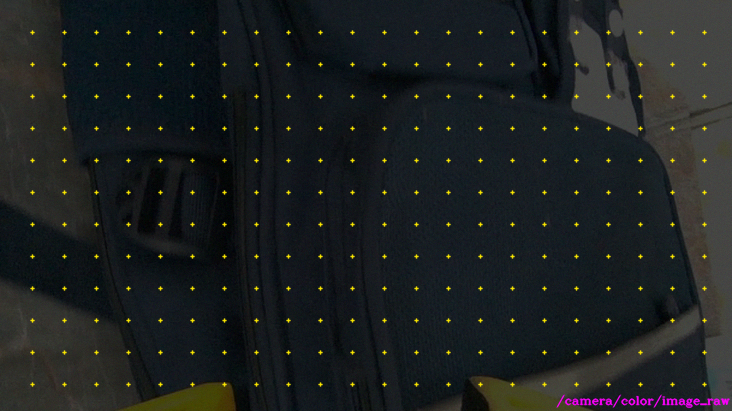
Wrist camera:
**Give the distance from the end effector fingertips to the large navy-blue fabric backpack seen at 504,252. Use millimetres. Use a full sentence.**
The distance from the fingertips to the large navy-blue fabric backpack seen at 504,252 is 90 mm.

